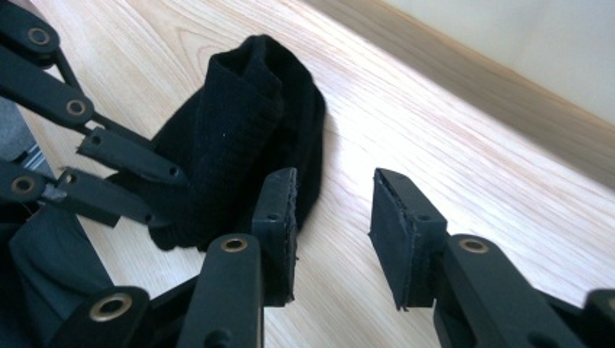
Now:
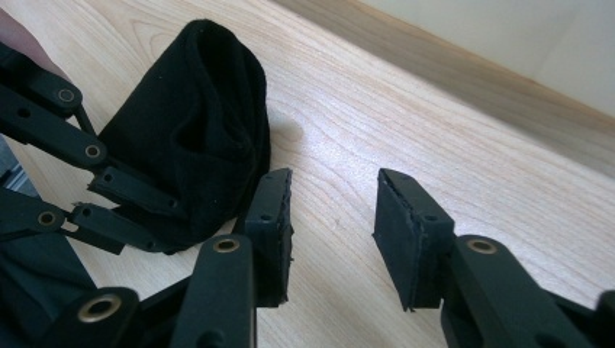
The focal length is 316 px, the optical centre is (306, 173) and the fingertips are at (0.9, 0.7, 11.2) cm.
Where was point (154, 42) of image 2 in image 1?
[202, 55]
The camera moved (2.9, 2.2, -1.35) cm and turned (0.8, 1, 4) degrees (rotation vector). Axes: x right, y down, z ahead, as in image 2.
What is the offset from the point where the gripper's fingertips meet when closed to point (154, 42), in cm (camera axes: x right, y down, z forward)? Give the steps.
In image 1: (202, 55)
Lens distortion: small
Corrected for the turn = (202, 55) rotated by (-0.8, -1, -4) degrees = (189, 67)
Disparity in x = 189 − 154 = 35 px
Pixels from centre = 189 − 306 = -117 px
Depth = (focal length × move right − pixels from centre × move ahead) ÷ disparity = (316 × 2.9 − (-117) × (-1.35)) ÷ 35 = (916.4 − 157.95) ÷ 35 = 758.45 ÷ 35 = 21.7 cm
Right of the camera ≈ -10.6 cm
Down from the camera ≈ -9.1 cm
Offset = (right, down, depth) − fingertips = (-10.6, -9.1, 21.7) − (0.9, 0.7, 11.2) = (-11.5, -9.8, 10.5) cm
Is that point where the fingertips would close? no
